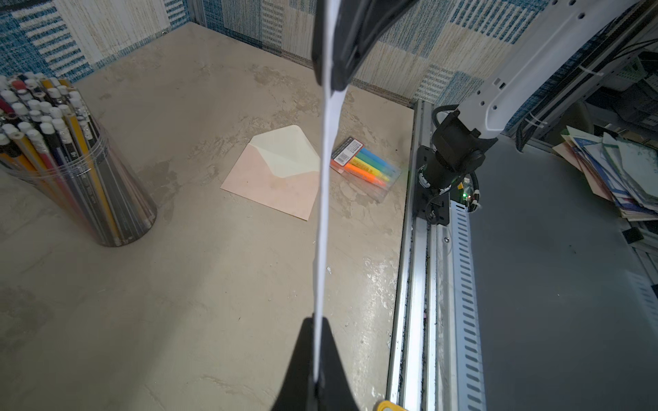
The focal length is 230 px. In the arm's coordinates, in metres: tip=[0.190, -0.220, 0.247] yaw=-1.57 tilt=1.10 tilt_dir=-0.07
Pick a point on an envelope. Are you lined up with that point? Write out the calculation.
Envelope: pixel (275, 172)
Going straight down, the gripper lands at: (313, 331)
Gap right in the image ≈ -0.042 m
Gap up in the image ≈ 0.283 m
Image right, in the arm's axes = (cos(yaw), sin(yaw)) = (cos(-1.57), sin(-1.57)) = (0.001, -1.000)
Image up, in the arm's axes = (-sin(yaw), cos(yaw)) = (1.000, 0.001)
Move = gap right × image right + gap up × image up = -0.042 × (0.001, -1.000) + 0.283 × (1.000, 0.001) = (0.283, 0.042) m
New position = tip + move = (0.190, -0.220) + (0.283, 0.042) = (0.473, -0.178) m
Distance to move = √(0.283² + 0.042²) = 0.286 m
Lined up (within 0.02 m)? 0.286 ≥ 0.02, so no
